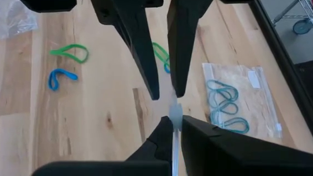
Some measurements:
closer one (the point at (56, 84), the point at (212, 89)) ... The point at (56, 84).
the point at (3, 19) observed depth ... 14.0 inches.
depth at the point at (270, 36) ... 17.7 inches.
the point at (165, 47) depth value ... 15.5 inches.
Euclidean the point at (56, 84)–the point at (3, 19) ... 7.1 inches.
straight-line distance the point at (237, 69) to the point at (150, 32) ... 8.4 inches.
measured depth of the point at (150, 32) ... 15.9 inches.
